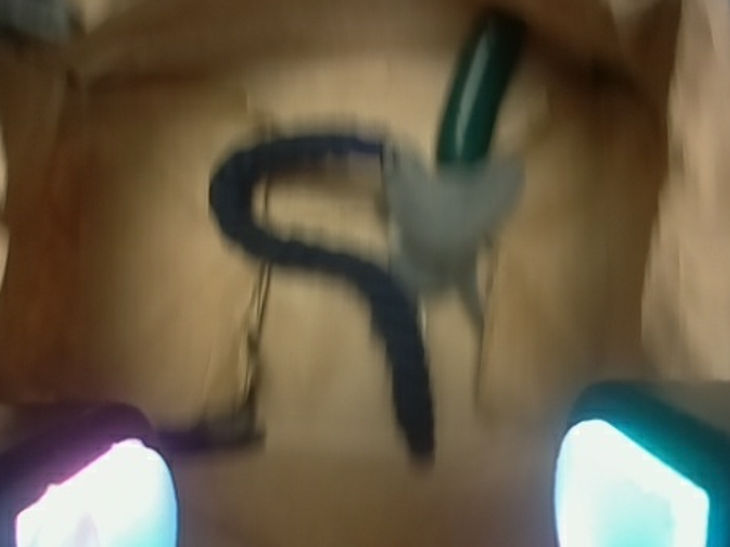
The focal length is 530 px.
more distant of the surface at (27, 15) / the surface at (115, 187) ... the surface at (115, 187)
depth to the surface at (492, 481) ... 24 cm
the surface at (37, 362) range from camera ... 22 cm
real distance the surface at (492, 481) to the surface at (37, 362) ... 21 cm
